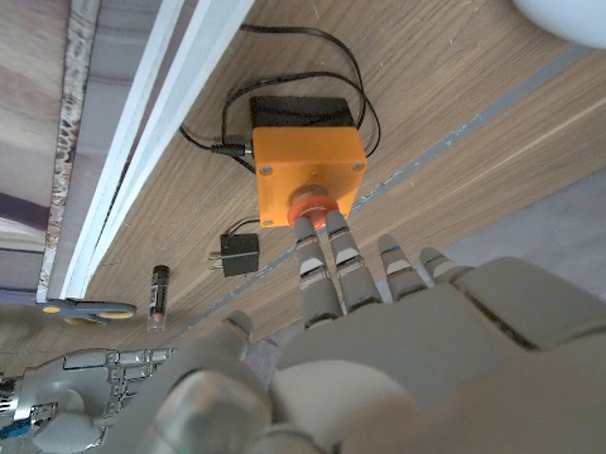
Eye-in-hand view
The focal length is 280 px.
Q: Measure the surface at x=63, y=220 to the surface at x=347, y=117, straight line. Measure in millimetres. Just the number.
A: 246
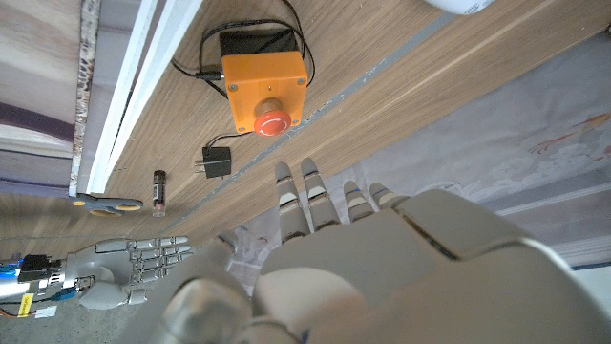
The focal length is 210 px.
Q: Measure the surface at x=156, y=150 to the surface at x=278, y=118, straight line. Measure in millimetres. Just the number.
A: 246
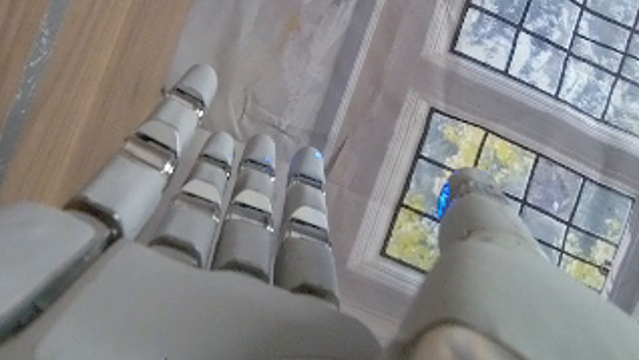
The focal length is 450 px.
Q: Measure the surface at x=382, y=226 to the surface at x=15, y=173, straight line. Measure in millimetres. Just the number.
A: 360
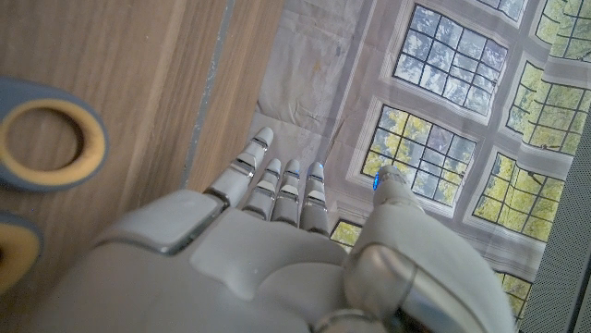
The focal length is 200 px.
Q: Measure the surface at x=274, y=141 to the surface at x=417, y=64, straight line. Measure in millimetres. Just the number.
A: 380
